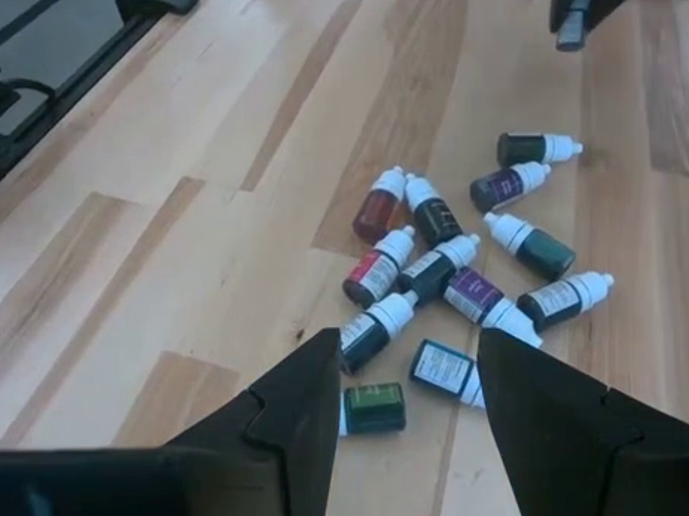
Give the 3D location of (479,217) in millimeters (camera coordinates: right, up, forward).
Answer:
(74, 22, 263)

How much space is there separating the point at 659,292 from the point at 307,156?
0.205 m

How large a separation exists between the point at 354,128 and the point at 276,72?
80 millimetres

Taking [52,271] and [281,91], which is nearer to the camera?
[52,271]

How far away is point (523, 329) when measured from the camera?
209 mm

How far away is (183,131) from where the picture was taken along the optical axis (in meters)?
0.306

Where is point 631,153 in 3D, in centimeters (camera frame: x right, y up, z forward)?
(17.8, 6.5, 29.2)

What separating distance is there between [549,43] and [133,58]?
308 millimetres

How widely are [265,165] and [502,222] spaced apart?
139 mm

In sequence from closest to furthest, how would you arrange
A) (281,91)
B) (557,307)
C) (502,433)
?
1. (502,433)
2. (557,307)
3. (281,91)

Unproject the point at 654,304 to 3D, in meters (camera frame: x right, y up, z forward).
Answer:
(0.153, -0.023, 0.231)

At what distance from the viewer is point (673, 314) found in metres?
0.228

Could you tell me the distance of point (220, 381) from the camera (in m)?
0.213

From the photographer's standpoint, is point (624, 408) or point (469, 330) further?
point (469, 330)

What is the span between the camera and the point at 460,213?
0.265 meters

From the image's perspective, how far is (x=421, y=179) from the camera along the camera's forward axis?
0.262 meters

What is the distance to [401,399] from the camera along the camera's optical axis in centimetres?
18.9

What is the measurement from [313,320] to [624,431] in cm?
17.7

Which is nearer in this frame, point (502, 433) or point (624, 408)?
point (624, 408)

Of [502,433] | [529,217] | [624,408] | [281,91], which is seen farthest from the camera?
[281,91]

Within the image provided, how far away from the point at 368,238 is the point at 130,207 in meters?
0.133

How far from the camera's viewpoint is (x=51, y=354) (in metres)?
0.221

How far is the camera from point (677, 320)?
0.743 ft
